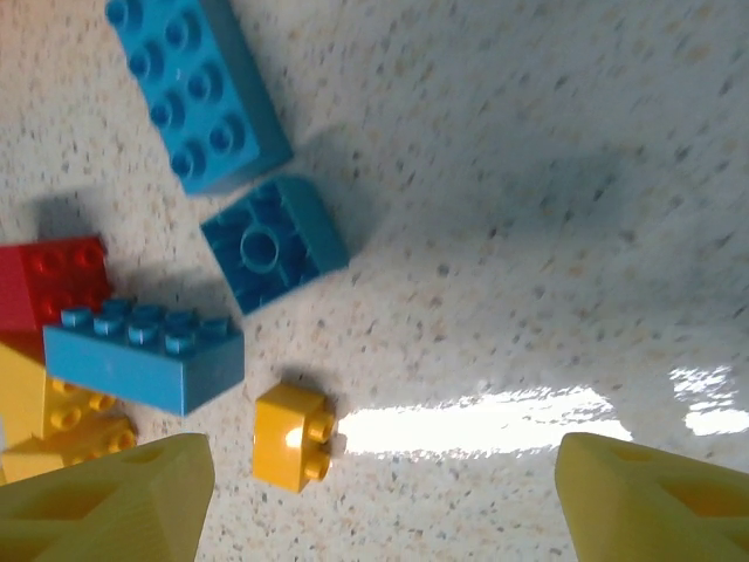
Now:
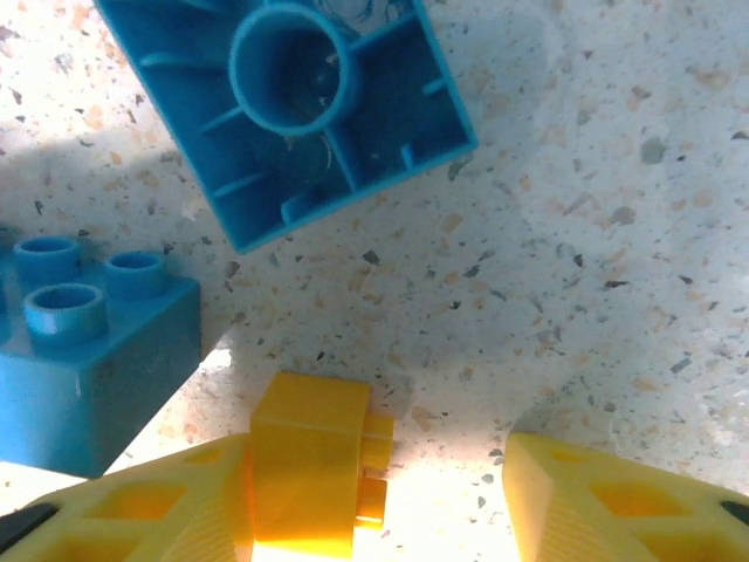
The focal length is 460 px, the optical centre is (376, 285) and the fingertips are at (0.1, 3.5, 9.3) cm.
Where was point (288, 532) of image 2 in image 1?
[270, 472]
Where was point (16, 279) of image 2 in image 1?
[164, 328]
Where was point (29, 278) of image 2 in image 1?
[169, 328]
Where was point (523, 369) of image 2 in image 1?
[402, 386]
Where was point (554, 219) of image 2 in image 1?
[403, 303]
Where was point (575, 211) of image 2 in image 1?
[412, 299]
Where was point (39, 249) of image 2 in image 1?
[174, 316]
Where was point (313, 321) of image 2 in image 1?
[296, 356]
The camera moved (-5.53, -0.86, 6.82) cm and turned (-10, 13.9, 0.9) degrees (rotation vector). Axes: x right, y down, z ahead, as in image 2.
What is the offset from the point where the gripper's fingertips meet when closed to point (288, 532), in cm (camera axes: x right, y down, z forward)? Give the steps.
Match in image 1: (270, 472)
Lens distortion: small
With the camera's turn undone = (270, 472) rotated by (10, -13.9, -0.9) degrees = (155, 398)
Disparity in y = 398 - 532 = -134 px
Pixels from centre = 398 - 285 = 113 px
Depth = (focal length * move down - pixels from centre * move ahead) / disparity = (460 * (-0.86) - 113 * 6.82) / (-134) = (-395.6 - 770.66) / (-134) = -1166.26 / (-134) = 8.7 cm
Right of the camera = (x - centre x) * depth / focal length = (288 - 376) * 8.7 / 460 = -1.7 cm
Down from the camera = (y - centre y) * depth / focal length = (532 - 285) * 8.7 / 460 = 4.7 cm
From the fingertips = (right, down, depth) - fingertips = (-1.7, 4.7, 8.7) - (0.1, 3.5, 9.3) = (-1.8, 1.2, -0.6) cm
Would closing now pinch that exact spot? yes
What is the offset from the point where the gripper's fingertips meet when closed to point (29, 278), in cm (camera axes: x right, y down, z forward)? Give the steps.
Match in image 1: (169, 328)
Lens distortion: small
With the camera's turn undone = (169, 328) rotated by (10, -13.9, -0.9) degrees = (16, 252)
Disparity in y = 252 - 278 = -26 px
Pixels from centre = 252 - 285 = -33 px
Depth = (focal length * move down - pixels from centre * move ahead) / disparity = (460 * (-0.86) - (-33) * 6.82) / (-26) = (-395.6 - (-225.06)) / (-26) = -170.54 / (-26) = 6.6 cm
Right of the camera = (x - centre x) * depth / focal length = (29 - 376) * 6.6 / 460 = -5.0 cm
Down from the camera = (y - centre y) * depth / focal length = (278 - 285) * 6.6 / 460 = -0.1 cm
From the fingertips = (right, down, depth) - fingertips = (-5.0, -0.1, 6.6) - (0.1, 3.5, 9.3) = (-5.1, -3.6, -2.7) cm
Would closing now pinch that exact spot? no
